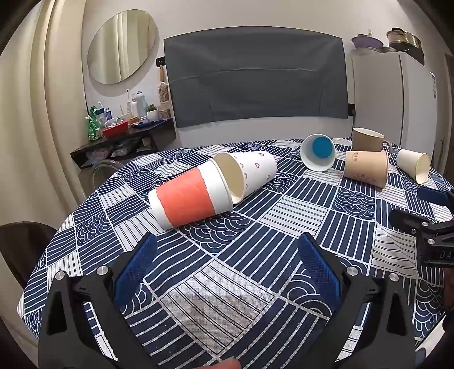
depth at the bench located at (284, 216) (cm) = 22
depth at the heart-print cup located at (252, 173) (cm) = 23
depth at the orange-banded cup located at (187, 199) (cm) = 19
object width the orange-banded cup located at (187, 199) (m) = 0.06
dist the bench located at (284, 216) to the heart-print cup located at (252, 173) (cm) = 7
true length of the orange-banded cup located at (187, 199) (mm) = 90
